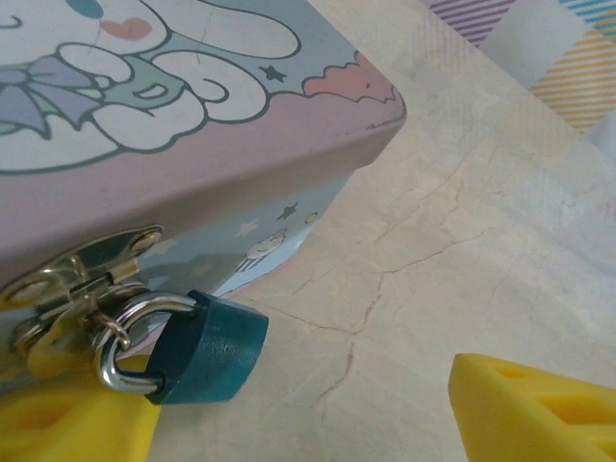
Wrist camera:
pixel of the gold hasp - 91,265
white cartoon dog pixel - 144,77
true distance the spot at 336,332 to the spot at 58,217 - 10.9 cm
